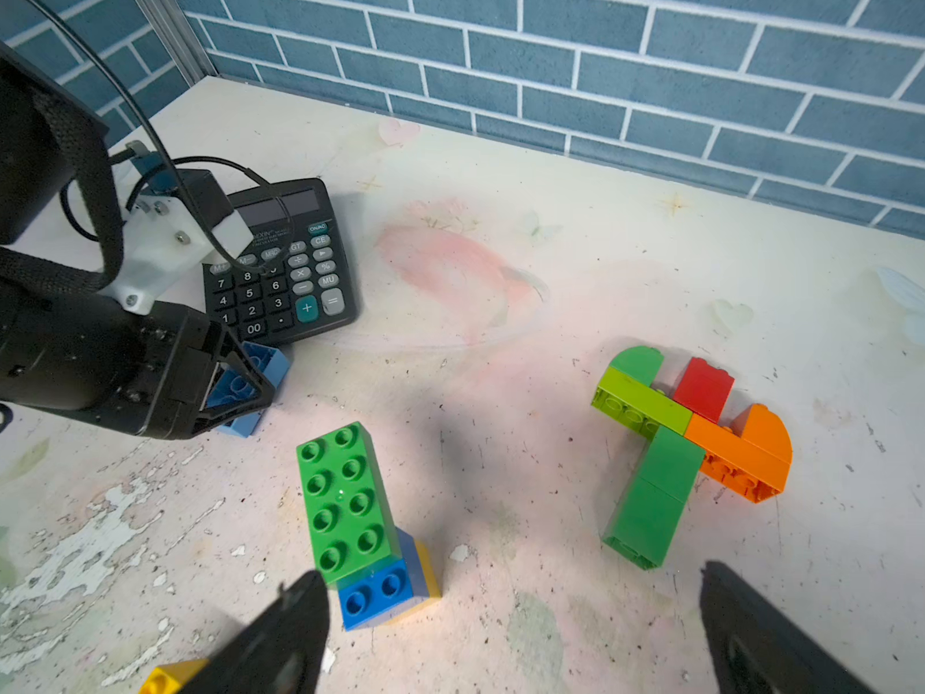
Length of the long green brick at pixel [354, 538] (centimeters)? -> Looks like 6.3 centimeters.
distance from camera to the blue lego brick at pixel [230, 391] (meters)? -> 0.278 meters from the camera.
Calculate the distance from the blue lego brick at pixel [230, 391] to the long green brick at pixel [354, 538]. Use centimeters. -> The distance is about 17.7 centimeters.
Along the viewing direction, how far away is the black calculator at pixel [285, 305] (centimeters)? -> I'd estimate 34.0 centimeters.
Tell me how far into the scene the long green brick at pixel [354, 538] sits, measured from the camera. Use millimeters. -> Looks like 170 millimeters.
